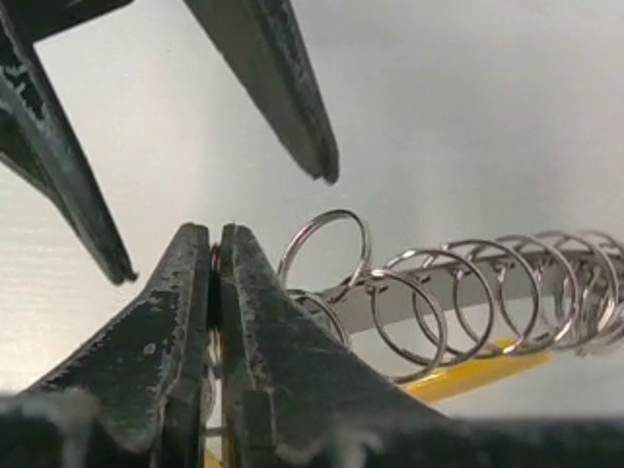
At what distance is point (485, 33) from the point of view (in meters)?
0.34

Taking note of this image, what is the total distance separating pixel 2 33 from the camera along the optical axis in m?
0.15

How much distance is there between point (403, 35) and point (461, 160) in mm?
65

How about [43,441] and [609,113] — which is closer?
[43,441]

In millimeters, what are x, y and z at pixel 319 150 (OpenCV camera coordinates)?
(1, -17, 172)

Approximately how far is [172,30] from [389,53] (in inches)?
3.65

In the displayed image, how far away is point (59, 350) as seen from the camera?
0.27 metres

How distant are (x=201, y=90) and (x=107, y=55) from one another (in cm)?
4.8

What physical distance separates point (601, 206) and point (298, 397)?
0.764 feet

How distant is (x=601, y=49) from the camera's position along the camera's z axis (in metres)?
0.33

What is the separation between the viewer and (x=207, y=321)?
4.17 inches

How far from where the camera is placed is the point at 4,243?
0.29 m

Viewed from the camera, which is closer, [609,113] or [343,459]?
[343,459]

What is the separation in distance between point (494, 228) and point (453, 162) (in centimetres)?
3.0

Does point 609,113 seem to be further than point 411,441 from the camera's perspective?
Yes

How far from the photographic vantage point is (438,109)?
0.32 metres

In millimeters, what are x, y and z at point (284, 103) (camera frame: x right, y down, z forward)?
(-6, -27, 171)

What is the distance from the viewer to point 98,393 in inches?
3.02

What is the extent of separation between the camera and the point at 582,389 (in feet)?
0.84

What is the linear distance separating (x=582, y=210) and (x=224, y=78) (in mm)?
142

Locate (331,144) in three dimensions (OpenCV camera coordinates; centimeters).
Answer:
(0.4, -1.9, 17.3)
